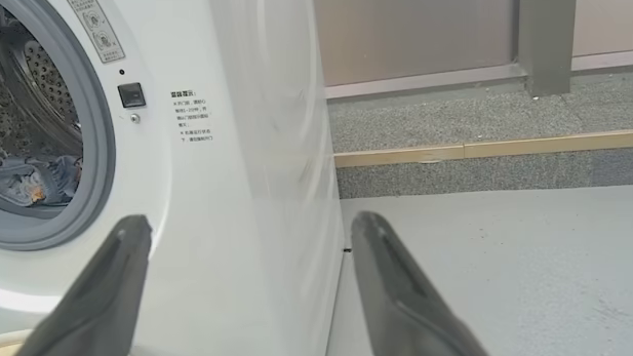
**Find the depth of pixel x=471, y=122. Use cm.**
120.8cm

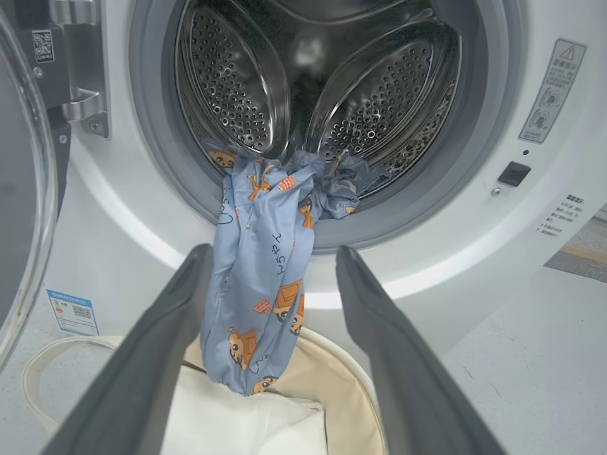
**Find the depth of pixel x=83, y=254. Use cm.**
37.6cm

